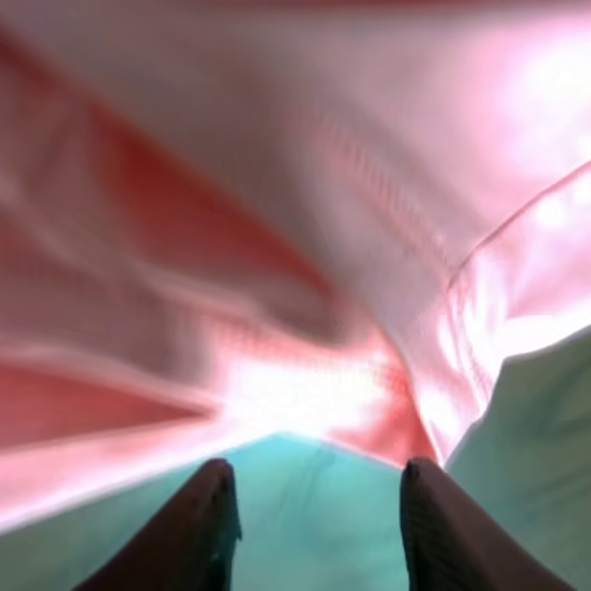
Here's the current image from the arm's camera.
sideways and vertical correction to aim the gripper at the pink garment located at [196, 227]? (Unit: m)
left: 0.030 m, then up: 0.029 m
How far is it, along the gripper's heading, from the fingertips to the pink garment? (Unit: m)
roughly 0.055 m
